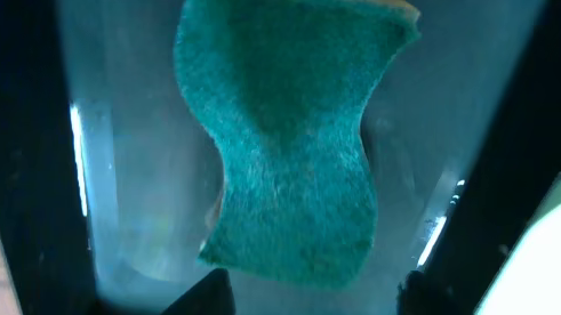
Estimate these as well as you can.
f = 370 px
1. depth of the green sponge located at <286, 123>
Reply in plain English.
123 millimetres from the camera.
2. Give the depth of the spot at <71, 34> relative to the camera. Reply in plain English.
I'd say 148 millimetres.
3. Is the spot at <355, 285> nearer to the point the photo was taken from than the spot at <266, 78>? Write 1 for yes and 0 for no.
0
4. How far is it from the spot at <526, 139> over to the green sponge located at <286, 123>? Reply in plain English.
It's about 94 millimetres.
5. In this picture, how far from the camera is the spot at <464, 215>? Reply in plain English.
Around 159 millimetres.
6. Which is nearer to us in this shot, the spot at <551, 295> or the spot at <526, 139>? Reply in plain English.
The spot at <526, 139> is closer.
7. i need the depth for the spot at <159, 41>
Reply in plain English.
About 145 millimetres.
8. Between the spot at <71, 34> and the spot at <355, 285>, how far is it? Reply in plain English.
approx 174 millimetres
